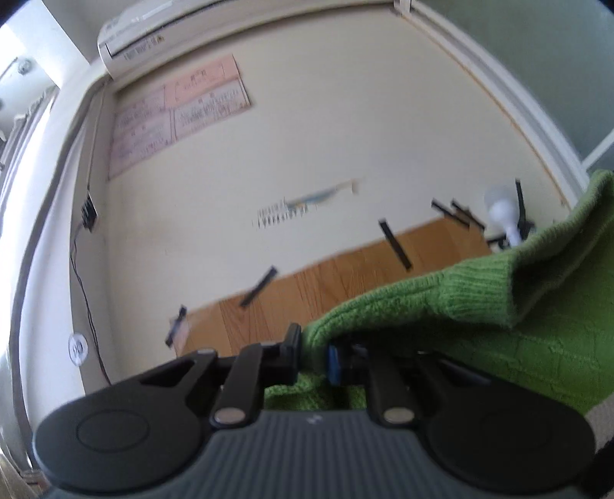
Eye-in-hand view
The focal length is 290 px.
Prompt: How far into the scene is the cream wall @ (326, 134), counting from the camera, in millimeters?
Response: 725

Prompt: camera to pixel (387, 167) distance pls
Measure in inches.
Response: 26.9

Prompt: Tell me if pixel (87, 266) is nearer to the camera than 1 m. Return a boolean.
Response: true

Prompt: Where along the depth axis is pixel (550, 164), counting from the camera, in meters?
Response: 0.606

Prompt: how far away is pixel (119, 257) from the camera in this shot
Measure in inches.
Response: 27.0

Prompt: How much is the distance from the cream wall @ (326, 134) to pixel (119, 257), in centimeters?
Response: 68.7

